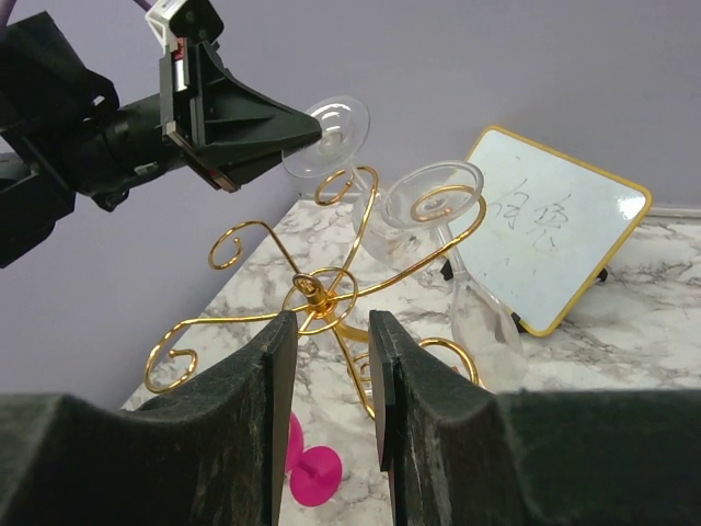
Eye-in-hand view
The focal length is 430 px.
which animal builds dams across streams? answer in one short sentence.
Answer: beavers build dams across streams.
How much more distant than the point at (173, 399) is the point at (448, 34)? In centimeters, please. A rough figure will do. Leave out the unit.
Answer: 54
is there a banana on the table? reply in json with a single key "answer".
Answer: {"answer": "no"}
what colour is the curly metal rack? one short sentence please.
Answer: the curly metal rack is gold.
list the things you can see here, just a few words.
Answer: robot arm, gripper jaws, metal rack, clear glasses, whiteboard, pink object, marbled table
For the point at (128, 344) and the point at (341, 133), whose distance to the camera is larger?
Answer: point at (128, 344)
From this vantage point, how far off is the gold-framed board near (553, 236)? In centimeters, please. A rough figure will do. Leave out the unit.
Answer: 55
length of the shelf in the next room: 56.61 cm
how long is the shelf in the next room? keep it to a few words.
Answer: 56.61 cm
